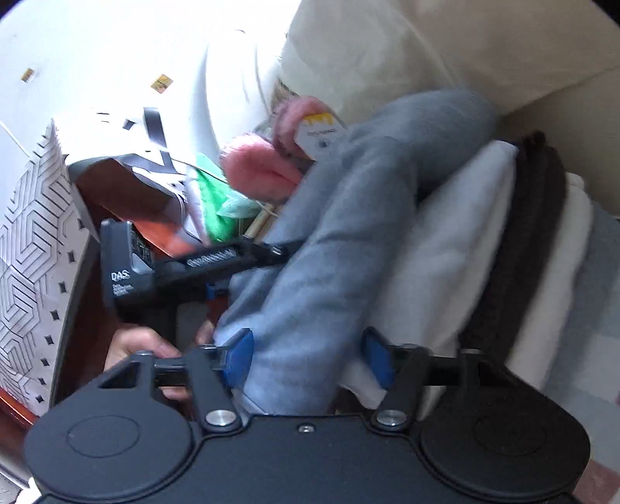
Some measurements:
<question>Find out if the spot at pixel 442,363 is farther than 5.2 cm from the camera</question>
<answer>yep</answer>
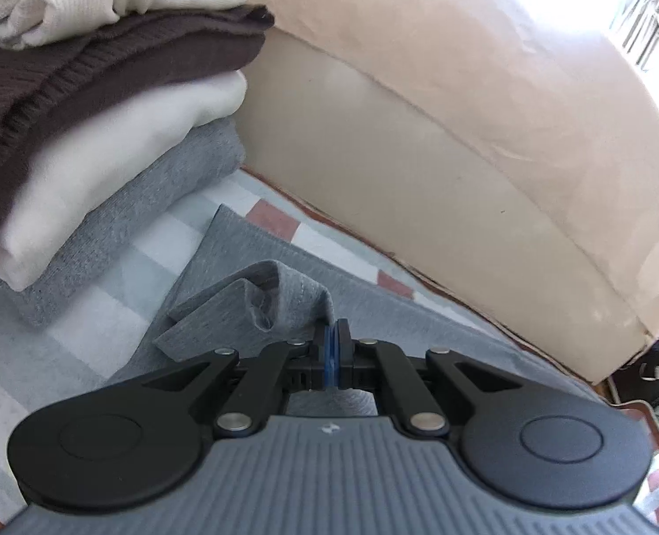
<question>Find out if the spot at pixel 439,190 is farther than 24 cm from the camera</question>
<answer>yep</answer>
